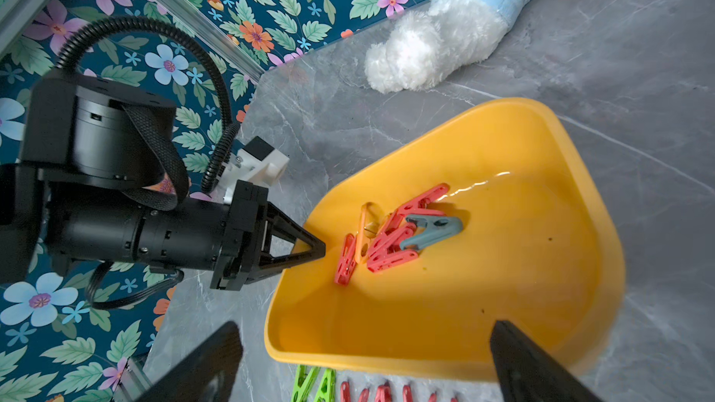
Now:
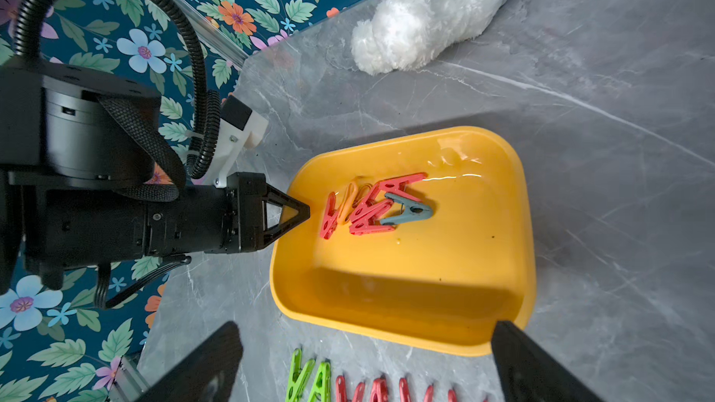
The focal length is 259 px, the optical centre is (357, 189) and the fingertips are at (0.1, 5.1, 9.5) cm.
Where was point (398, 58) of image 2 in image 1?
[409, 80]
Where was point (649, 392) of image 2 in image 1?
out of view
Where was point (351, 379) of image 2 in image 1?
[355, 385]
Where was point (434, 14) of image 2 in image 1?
[443, 41]
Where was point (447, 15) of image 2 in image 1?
[455, 42]
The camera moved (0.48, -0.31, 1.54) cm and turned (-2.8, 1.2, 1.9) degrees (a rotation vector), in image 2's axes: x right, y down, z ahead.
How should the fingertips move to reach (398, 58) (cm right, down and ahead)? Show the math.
Same point in image 1: (409, 80)
Lens distortion: small
Corrected for the turn = (409, 80) rotated by (2.8, -1.2, -1.9) degrees = (401, 64)
Parallax in y = 64 - 58 = 6 px, too small to triangulate
Depth ≈ 24.6 cm
Right of the camera ≈ 3.9 cm
Down from the camera ≈ -11.6 cm
From the fingertips = (right, down, depth) - fingertips = (3.9, -11.6, 24.6) - (0.1, 5.1, 9.5) = (3.8, -16.7, 15.1) cm
Between the fingers? no
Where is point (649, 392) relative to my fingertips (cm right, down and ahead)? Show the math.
Same point in image 1: out of view, so can't triangulate
Depth ≈ 16.6 cm
Right of the camera ≈ 18.8 cm
Down from the camera ≈ 12.3 cm
From the fingertips = (right, down, depth) - fingertips = (18.8, 12.3, 16.6) - (0.1, 5.1, 9.5) = (18.7, 7.2, 7.1) cm
Between the fingers? no
